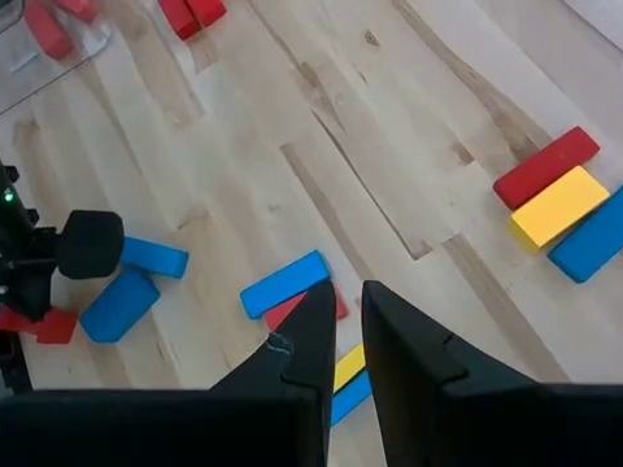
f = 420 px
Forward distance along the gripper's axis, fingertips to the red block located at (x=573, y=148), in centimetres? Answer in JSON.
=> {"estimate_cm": 22.0}
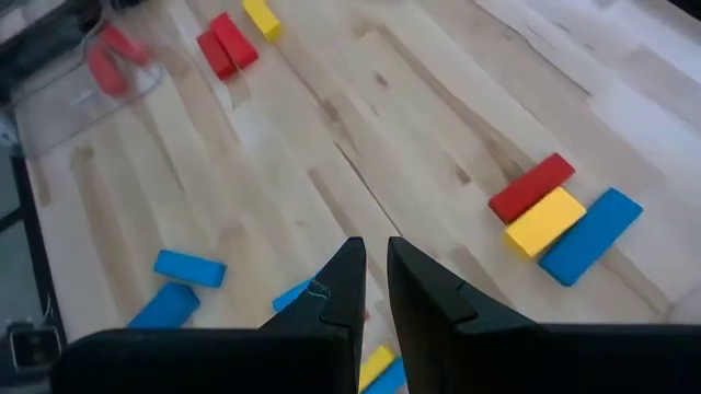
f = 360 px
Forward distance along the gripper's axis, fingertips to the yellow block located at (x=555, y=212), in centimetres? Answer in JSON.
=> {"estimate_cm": 17.1}
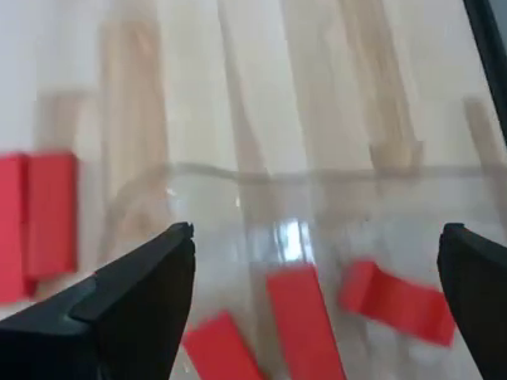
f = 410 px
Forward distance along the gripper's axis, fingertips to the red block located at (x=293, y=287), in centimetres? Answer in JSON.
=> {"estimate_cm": 10.4}
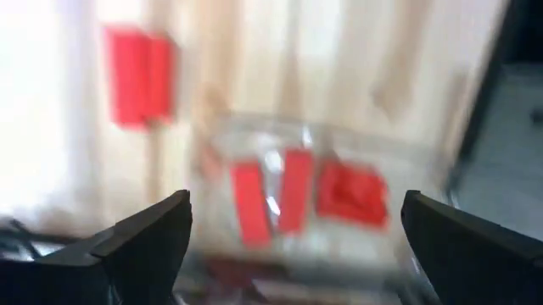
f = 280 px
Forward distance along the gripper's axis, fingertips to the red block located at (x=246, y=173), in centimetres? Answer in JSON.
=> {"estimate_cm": 15.9}
